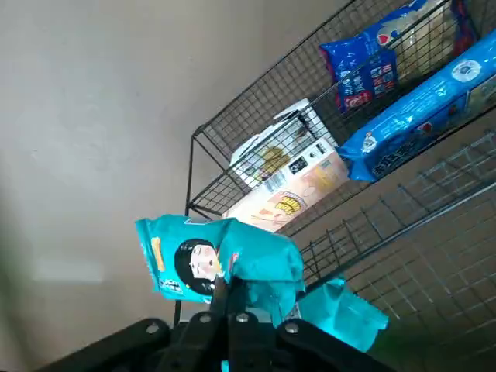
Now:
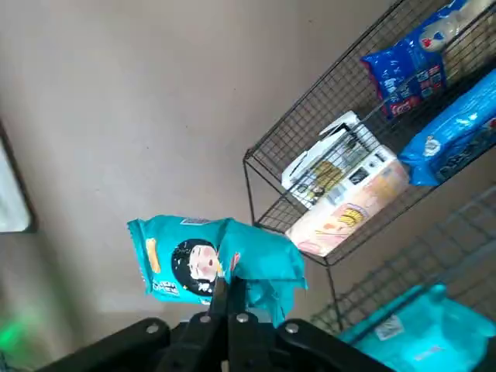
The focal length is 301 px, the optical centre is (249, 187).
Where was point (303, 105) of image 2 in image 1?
[259, 86]
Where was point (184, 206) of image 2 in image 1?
[130, 178]
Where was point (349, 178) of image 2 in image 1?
[289, 166]
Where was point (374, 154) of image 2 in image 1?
[316, 145]
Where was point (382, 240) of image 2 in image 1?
[324, 229]
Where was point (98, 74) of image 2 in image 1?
[37, 21]
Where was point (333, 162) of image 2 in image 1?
[283, 148]
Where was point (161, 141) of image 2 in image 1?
[108, 106]
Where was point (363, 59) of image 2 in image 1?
[322, 46]
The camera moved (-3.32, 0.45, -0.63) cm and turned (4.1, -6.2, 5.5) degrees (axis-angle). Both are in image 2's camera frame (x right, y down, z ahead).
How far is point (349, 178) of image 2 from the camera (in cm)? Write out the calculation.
In image 1: (289, 166)
Lens distortion: small
Corrected for the turn = (289, 166) rotated by (-4.1, 6.2, -5.5) degrees = (321, 182)
Parallax in x = 321 - 349 = -28 px
Pixels from centre = 321 - 249 = 72 px
Depth = (focal length * move right - pixels from centre * move ahead) / parallax = (301 * (-3.32) - 72 * (-0.63)) / (-28) = (-999.32 - (-45.36)) / (-28) = -953.96 / (-28) = 34.1 cm
